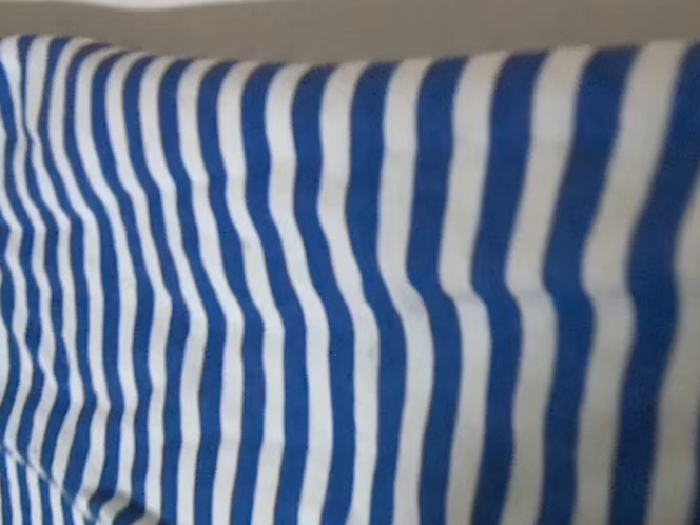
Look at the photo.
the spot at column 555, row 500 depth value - 8.9 cm
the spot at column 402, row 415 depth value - 10.0 cm
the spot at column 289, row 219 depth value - 10.1 cm
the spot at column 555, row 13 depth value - 8.4 cm
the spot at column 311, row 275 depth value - 10.1 cm
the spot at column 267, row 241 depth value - 10.4 cm
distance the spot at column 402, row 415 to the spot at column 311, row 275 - 2.3 cm
